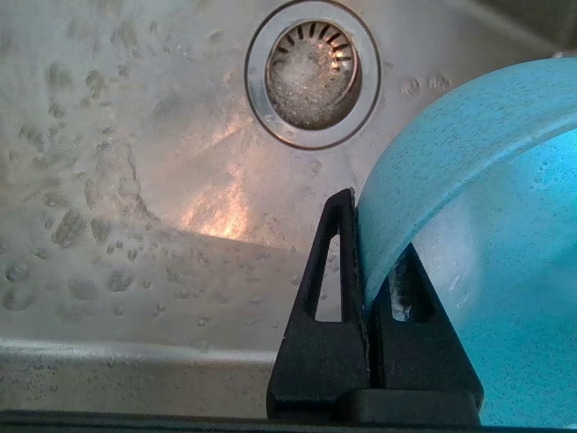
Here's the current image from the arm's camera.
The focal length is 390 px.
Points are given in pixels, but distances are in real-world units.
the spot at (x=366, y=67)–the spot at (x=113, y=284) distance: 28 cm.
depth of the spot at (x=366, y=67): 33 cm.
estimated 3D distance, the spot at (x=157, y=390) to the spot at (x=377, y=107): 30 cm.
